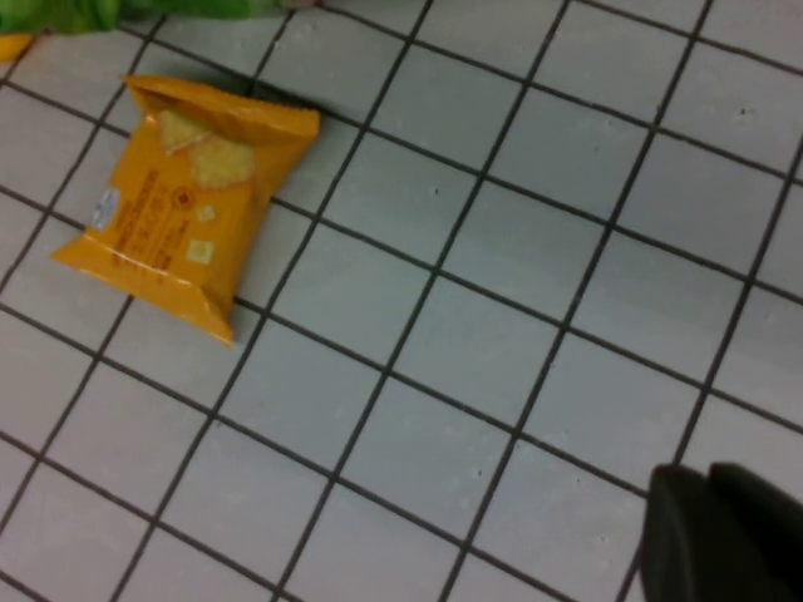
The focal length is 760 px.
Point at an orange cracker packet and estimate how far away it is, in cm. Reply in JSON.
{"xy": [210, 153], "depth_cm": 25.3}
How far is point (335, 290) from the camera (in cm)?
26.4
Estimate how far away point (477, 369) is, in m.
0.25
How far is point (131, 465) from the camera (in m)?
0.26
